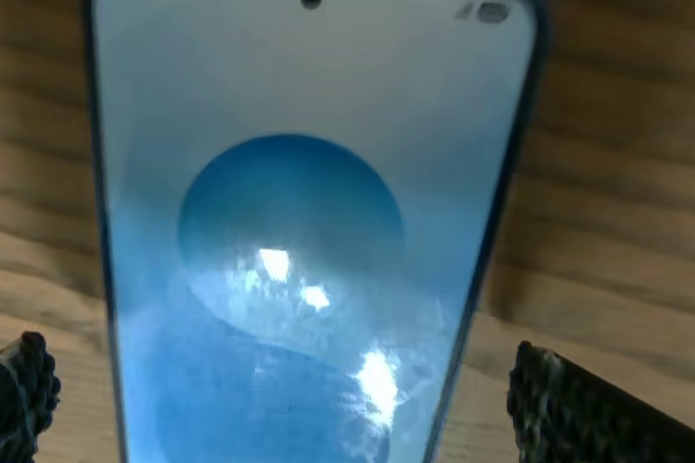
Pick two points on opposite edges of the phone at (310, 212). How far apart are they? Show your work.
Actual span ≈ 7.5 cm
Edge pixels: (99, 212), (498, 212)
Apparent span = 498 − 99 = 399 px
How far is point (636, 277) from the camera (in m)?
0.100
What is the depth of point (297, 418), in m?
0.110
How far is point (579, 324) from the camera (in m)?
0.106
